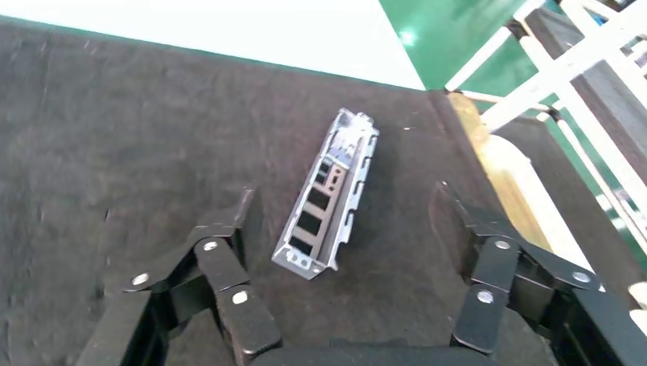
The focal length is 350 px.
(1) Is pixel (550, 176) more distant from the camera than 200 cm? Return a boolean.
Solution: false
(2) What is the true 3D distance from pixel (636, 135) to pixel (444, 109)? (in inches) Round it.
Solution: 26 in
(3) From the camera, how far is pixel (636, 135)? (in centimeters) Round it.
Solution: 73 cm
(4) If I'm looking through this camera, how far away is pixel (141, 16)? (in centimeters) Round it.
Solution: 30 cm
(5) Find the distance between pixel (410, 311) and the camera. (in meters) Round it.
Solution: 0.22 m
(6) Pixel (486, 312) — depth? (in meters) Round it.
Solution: 0.08 m
